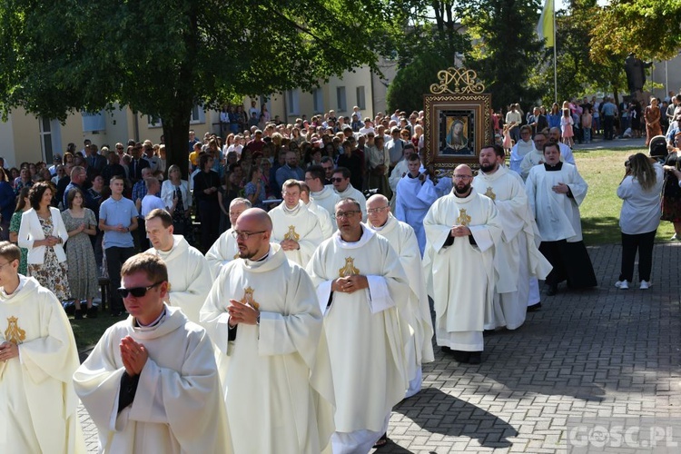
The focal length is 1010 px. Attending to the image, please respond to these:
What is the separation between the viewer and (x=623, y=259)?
14.1m

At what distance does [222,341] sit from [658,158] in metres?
14.4

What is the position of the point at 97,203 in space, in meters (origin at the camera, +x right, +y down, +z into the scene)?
(-3.75, -0.36, 15.64)

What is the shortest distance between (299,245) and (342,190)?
225 cm

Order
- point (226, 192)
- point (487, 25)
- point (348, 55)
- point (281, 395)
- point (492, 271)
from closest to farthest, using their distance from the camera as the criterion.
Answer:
point (281, 395) < point (492, 271) < point (226, 192) < point (348, 55) < point (487, 25)

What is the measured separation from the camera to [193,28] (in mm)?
17844

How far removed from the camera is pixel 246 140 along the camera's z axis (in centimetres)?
2462

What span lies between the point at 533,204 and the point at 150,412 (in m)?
10.0

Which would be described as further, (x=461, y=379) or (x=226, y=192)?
(x=226, y=192)

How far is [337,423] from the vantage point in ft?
26.3

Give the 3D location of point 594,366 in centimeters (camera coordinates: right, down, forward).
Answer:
(256, 140, 1020)

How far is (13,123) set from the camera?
27312 millimetres

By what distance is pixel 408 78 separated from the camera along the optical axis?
40062 mm

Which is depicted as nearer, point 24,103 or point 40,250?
point 40,250

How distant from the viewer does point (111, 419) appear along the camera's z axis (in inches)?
203

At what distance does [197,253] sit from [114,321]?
5.19 metres

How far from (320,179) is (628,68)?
28485 millimetres

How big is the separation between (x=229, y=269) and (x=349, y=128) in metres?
17.7

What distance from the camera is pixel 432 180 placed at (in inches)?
613

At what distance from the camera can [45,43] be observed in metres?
16.7

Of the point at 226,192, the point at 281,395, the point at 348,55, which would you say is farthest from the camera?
the point at 348,55

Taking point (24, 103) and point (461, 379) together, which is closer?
point (461, 379)

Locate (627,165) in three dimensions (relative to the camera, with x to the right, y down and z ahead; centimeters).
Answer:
(404, -86, 1425)
